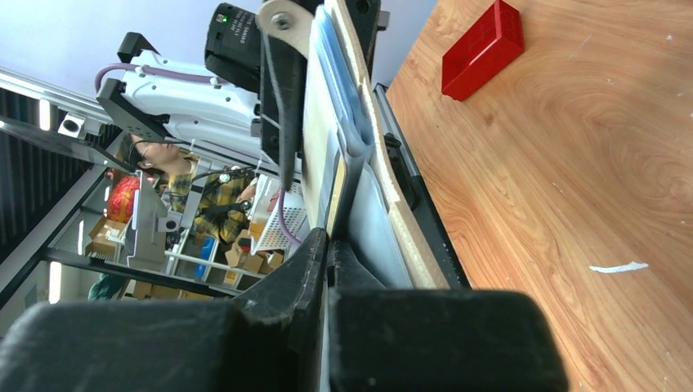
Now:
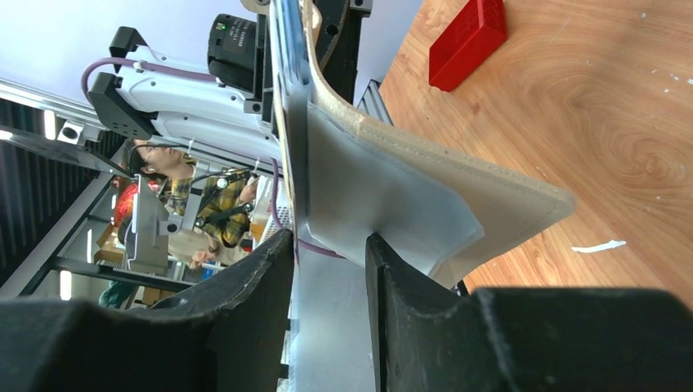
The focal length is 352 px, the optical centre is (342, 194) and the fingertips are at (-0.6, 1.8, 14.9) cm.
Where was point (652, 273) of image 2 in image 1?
[676, 299]
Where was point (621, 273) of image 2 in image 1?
[642, 296]
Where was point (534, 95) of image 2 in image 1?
[552, 110]
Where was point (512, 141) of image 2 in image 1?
[527, 155]
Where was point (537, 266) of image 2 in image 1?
[552, 283]
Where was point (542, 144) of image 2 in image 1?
[559, 161]
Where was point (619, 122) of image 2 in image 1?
[642, 144]
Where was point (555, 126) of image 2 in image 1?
[573, 143]
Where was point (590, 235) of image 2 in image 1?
[609, 255]
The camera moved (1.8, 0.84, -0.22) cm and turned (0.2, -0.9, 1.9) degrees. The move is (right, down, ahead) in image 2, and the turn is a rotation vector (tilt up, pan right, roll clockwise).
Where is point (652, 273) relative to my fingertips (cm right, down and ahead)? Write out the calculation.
In image 1: (676, 299)
Lens distortion: small
With the camera's turn undone = (676, 299) rotated by (-0.2, 0.9, -1.9) degrees = (690, 291)
Disparity in x = 690 - 652 = 38 px
Pixels from centre = 690 - 342 = 348 px
Depth = (focal length * move right - pixels from centre * move ahead) / disparity = (352 * 1.8 - 348 * (-0.22)) / 38 = (633.6 - (-76.56)) / 38 = 710.16 / 38 = 18.7 cm
Right of the camera: about 16.7 cm
Down from the camera: about 4.3 cm
Offset = (right, down, depth) - fingertips = (16.7, 4.3, 18.7) - (-0.6, 1.8, 14.9) = (17.3, 2.5, 3.8) cm
Would the fingertips close on that exact spot? no
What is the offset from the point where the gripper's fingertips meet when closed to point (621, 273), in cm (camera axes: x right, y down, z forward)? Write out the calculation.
In image 1: (642, 296)
Lens distortion: small
With the camera's turn undone = (642, 296) rotated by (-0.2, 0.9, -1.9) degrees = (655, 289)
Disparity in x = 655 - 621 = 34 px
Pixels from centre = 655 - 342 = 313 px
Depth = (focal length * move right - pixels from centre * move ahead) / disparity = (352 * 1.8 - 313 * (-0.22)) / 34 = (633.6 - (-68.86)) / 34 = 702.46 / 34 = 20.7 cm
Right of the camera: about 16.6 cm
Down from the camera: about 4.8 cm
Offset = (right, down, depth) - fingertips = (16.6, 4.8, 20.7) - (-0.6, 1.8, 14.9) = (17.2, 3.0, 5.8) cm
Would the fingertips close on that exact spot? no
